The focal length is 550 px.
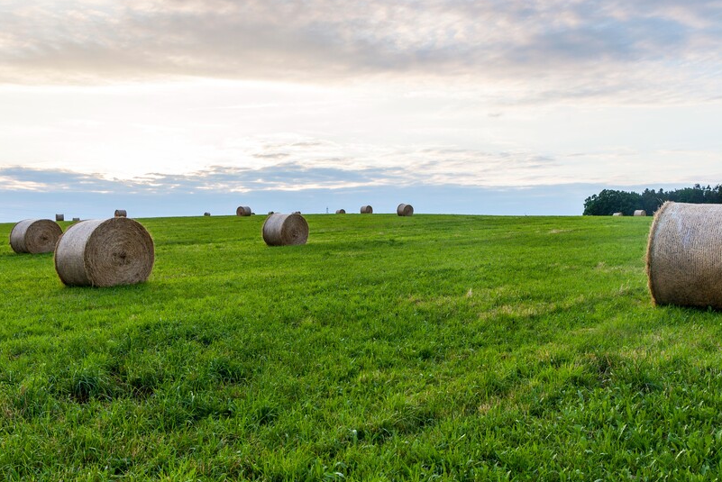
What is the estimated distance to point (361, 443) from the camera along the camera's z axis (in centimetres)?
586

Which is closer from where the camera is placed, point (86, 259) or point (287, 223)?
point (86, 259)

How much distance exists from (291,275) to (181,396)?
9986 millimetres

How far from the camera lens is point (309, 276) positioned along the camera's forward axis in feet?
55.5

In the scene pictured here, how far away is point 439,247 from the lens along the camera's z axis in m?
25.9

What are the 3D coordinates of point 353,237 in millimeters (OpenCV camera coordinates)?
(-396, -209, 32309)

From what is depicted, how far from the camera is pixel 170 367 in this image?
8145mm

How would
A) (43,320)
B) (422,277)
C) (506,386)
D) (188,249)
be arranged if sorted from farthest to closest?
(188,249), (422,277), (43,320), (506,386)

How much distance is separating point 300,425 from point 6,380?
4.41 m

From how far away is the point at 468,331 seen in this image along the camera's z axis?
998 centimetres

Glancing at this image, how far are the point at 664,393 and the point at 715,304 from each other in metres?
5.81

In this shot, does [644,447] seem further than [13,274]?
No

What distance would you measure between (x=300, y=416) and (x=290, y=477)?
1274 mm

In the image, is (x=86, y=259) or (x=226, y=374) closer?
(x=226, y=374)

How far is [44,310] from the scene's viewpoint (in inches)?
491

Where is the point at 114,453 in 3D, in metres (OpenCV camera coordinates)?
(-2.56, 2.21, 5.93)

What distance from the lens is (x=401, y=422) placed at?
6.26 meters

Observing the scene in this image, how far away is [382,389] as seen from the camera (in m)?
7.32

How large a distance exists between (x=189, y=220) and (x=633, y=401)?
53367 mm

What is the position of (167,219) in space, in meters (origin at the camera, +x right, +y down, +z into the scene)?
(-20.53, -2.31, 59.81)

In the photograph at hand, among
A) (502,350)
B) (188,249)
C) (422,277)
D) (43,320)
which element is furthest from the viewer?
(188,249)

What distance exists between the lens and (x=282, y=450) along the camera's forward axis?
5655mm

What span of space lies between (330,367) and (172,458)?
286cm
